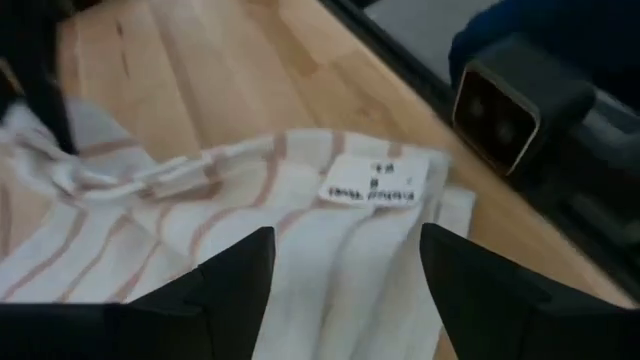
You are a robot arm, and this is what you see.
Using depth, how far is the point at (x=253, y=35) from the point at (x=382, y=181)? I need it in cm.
Straight line: 19.6 cm.
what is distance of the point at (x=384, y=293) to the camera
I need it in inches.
I'd say 5.8 in.
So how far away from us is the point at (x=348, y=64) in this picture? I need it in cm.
Its depth is about 23.7 cm.
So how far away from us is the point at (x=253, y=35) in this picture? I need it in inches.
11.1 in from the camera.
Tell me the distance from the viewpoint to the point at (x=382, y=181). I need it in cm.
Approximately 16.6 cm.
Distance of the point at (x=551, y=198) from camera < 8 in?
yes
